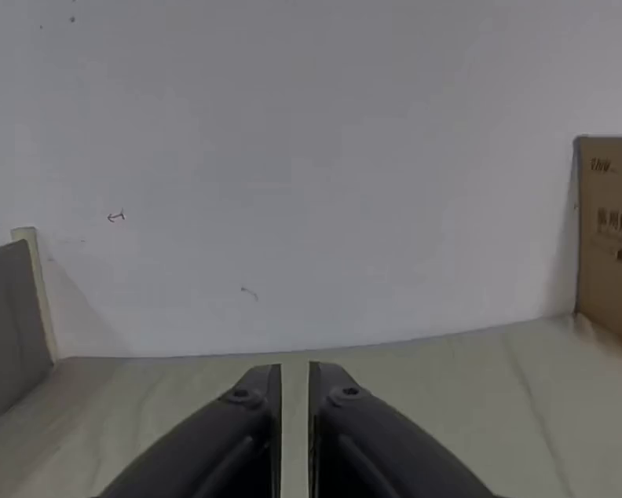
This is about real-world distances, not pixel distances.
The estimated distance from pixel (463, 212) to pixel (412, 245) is 15.7 centimeters.
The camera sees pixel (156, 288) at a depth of 111.3 centimeters.
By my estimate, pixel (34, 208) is 105.6 centimeters from the camera.
